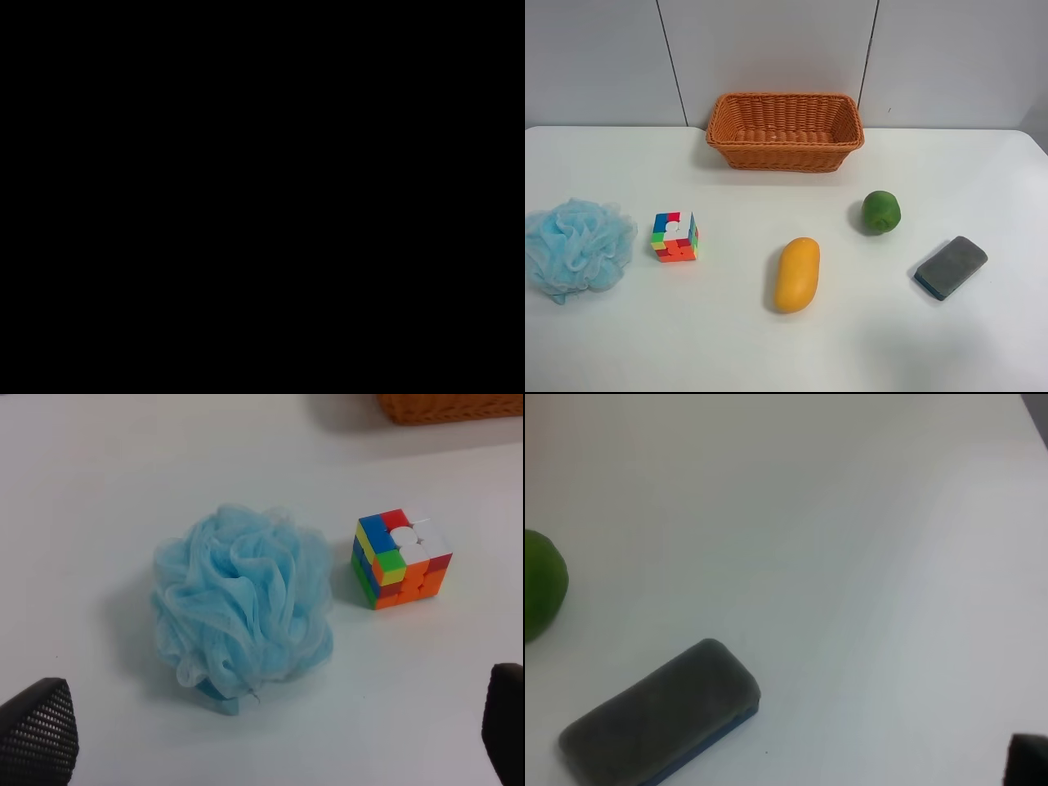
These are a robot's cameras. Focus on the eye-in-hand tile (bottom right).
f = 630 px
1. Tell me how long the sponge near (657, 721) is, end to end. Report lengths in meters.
0.094
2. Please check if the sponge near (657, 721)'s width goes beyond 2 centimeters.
Yes
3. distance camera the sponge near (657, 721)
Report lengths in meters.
0.293
